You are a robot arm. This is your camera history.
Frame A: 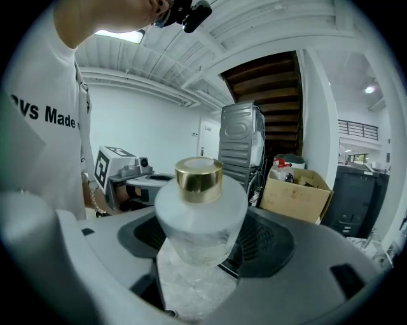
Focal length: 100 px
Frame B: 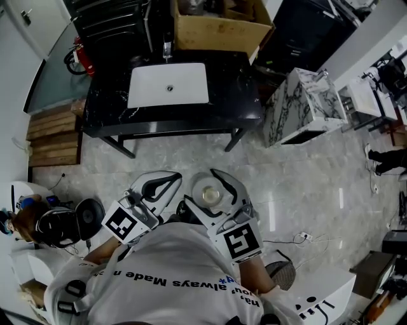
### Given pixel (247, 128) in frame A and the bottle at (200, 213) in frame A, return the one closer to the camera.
The bottle at (200, 213) in frame A.

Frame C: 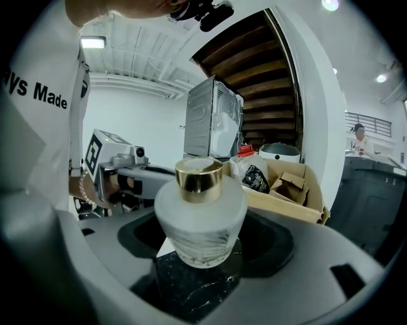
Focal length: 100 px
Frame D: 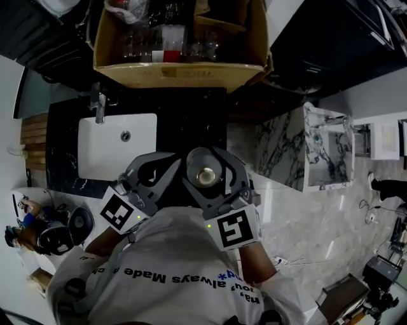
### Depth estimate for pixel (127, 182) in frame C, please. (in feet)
Approximately 0.4 feet.

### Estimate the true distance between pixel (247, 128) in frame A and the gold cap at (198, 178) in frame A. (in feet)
Approximately 4.0 feet.

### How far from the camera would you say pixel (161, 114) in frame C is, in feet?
Approximately 7.4 feet.

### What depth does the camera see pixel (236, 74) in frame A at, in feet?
Approximately 4.2 feet.

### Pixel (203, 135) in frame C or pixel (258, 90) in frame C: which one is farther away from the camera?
Pixel (258, 90) in frame C.

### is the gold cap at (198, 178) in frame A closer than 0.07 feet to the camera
No.

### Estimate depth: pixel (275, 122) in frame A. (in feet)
Approximately 5.6 feet.

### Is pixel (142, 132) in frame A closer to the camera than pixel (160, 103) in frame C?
Yes.

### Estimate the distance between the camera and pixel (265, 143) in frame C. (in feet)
Approximately 6.2 feet.

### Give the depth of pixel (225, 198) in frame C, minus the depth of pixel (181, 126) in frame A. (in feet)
-7.9 feet.

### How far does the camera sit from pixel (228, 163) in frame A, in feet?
Approximately 4.2 feet.

